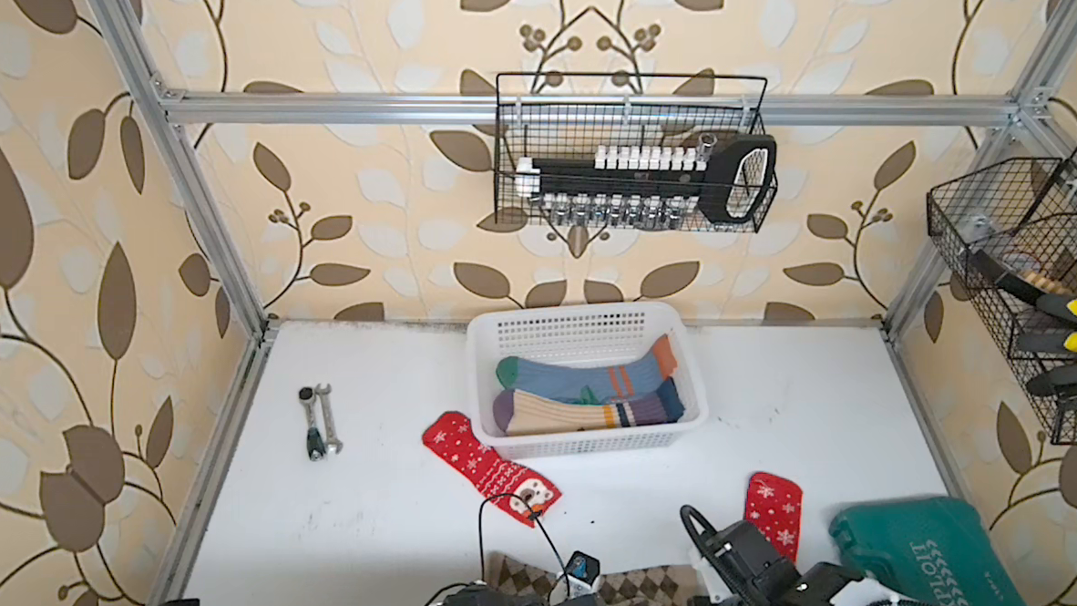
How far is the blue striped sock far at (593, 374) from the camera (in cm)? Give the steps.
Actual size ≈ 28.2 cm
Opposite edges: (508, 386), (678, 361)
Apparent size = sqrt((678 - 508)^2 + (386 - 361)^2) = 172 px
Focal length ≈ 670 px
Distance from the camera = focal length * actual size / apparent size = 670 * 28.2 / 172 = 109.8 cm
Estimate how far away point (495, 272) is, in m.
1.19
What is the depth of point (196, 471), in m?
1.08
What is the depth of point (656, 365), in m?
1.10
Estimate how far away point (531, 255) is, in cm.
115.7
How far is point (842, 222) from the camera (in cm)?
110.5
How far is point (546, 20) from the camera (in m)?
0.86
